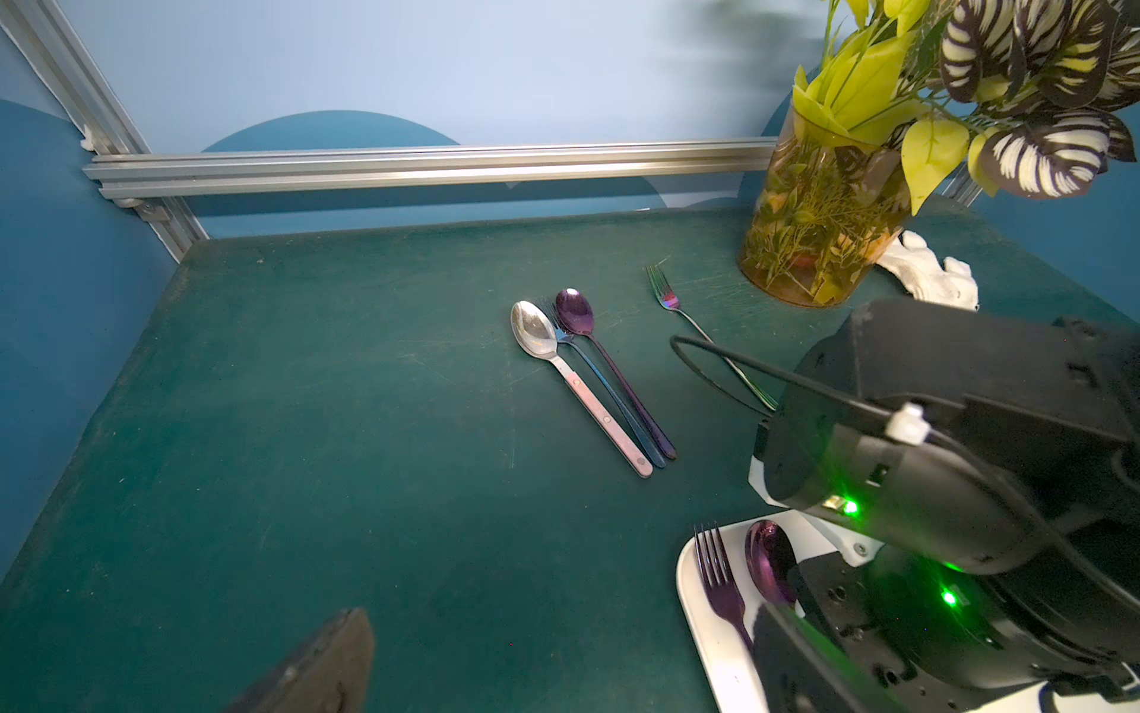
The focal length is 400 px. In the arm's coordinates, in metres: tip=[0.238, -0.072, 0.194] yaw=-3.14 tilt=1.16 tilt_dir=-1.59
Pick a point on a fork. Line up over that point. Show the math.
Fork: at (662, 290)
Spot straight below the gripper: (544, 682)
Error right in the picture ≈ 0.126 m
Error up in the picture ≈ 0.345 m
Picture right, in the arm's axes = (cos(yaw), sin(yaw)) = (cos(-3.14), sin(-3.14)) = (-1.000, -0.002)
Picture up, in the arm's axes = (-sin(yaw), cos(yaw)) = (0.002, -1.000)
Move = error right × picture right + error up × picture up = 0.126 × (-1.000, -0.002) + 0.345 × (0.002, -1.000) = (-0.125, -0.345) m
Goal = tip + move = (0.238, -0.072) + (-0.125, -0.345) = (0.113, -0.417) m
Distance to move = √((-0.125)² + (-0.345)²) = 0.367 m
Lined up before the move (within 0.02 m)? 0.367 ≥ 0.02, so no
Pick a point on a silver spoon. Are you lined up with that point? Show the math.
Silver spoon: at (532, 328)
Spot straight below the gripper: (544, 682)
Error right in the picture ≈ -0.021 m
Error up in the picture ≈ 0.264 m
Picture right, in the arm's axes = (cos(yaw), sin(yaw)) = (cos(-3.14), sin(-3.14)) = (-1.000, -0.002)
Picture up, in the arm's axes = (-sin(yaw), cos(yaw)) = (0.002, -1.000)
Move = error right × picture right + error up × picture up = -0.021 × (-1.000, -0.002) + 0.264 × (0.002, -1.000) = (0.022, -0.264) m
Goal = tip + move = (0.238, -0.072) + (0.022, -0.264) = (0.260, -0.336) m
Distance to move = √(0.022² + (-0.264)²) = 0.265 m
Lined up (within 0.02 m)? 0.265 ≥ 0.02, so no
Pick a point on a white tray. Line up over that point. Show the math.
White tray: at (734, 679)
Spot straight below the gripper: (544, 682)
Error right in the picture ≈ 0.117 m
Error up in the picture ≈ 0.002 m
Picture right, in the arm's axes = (cos(yaw), sin(yaw)) = (cos(-3.14), sin(-3.14)) = (-1.000, -0.002)
Picture up, in the arm's axes = (-sin(yaw), cos(yaw)) = (0.002, -1.000)
Move = error right × picture right + error up × picture up = 0.117 × (-1.000, -0.002) + 0.002 × (0.002, -1.000) = (-0.117, -0.002) m
Goal = tip + move = (0.238, -0.072) + (-0.117, -0.002) = (0.121, -0.074) m
Distance to move = √((-0.117)² + (-0.002)²) = 0.117 m
Lined up before the move (within 0.02 m)? 0.117 ≥ 0.02, so no
